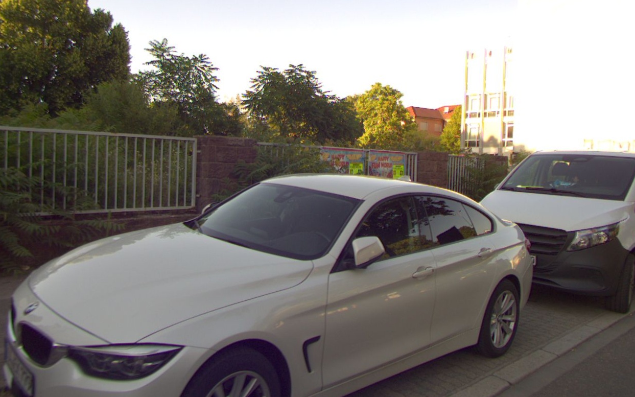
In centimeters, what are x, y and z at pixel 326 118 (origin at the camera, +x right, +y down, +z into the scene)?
(32, -333, 2196)

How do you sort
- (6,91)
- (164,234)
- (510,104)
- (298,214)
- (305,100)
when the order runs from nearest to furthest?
(164,234) < (298,214) < (305,100) < (6,91) < (510,104)

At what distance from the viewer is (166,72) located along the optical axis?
22.0 metres

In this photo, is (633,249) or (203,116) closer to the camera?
(633,249)

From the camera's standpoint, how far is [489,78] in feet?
219

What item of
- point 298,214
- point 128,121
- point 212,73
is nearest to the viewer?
point 298,214

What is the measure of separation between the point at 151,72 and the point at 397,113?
53.4 m

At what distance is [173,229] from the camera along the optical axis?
3484 mm

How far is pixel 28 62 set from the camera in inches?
1577

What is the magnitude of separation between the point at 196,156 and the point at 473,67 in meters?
66.2

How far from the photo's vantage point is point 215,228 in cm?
390

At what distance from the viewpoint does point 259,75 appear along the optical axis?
2200 cm

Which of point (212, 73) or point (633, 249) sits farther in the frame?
point (212, 73)

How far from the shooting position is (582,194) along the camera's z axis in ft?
21.6

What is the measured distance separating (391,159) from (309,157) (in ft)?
11.3

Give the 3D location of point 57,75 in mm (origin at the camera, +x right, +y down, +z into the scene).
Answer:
(-23253, -10545, 42579)

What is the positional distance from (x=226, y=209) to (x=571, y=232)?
411 cm

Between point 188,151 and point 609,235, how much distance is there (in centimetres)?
558

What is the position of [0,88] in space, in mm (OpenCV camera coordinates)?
(-26959, -8988, 40042)

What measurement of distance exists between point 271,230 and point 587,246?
365 cm

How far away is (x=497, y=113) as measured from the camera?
6632 cm

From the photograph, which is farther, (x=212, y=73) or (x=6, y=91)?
(x=6, y=91)

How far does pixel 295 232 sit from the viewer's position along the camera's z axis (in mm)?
4673
